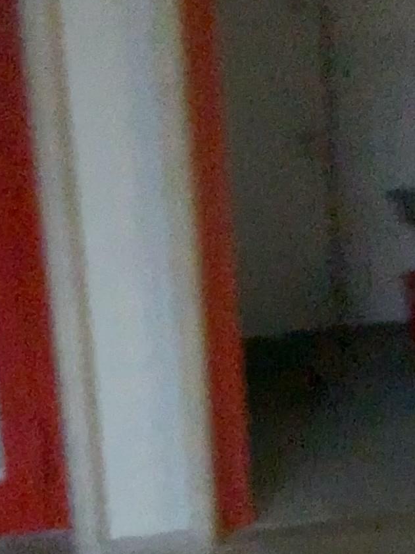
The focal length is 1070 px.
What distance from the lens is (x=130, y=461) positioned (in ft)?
10.2

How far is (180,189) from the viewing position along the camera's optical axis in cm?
302

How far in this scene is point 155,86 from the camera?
9.65ft

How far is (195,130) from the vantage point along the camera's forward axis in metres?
3.01

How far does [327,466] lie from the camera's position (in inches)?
148

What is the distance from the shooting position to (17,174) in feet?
10.3

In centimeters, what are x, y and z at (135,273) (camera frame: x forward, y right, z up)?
(302, -20, 1)

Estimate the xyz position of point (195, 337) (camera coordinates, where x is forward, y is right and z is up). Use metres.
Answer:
(3.05, -0.04, -0.17)

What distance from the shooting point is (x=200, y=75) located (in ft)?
9.87

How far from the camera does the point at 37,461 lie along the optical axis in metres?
3.32

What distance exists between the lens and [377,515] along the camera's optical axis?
3.33 metres
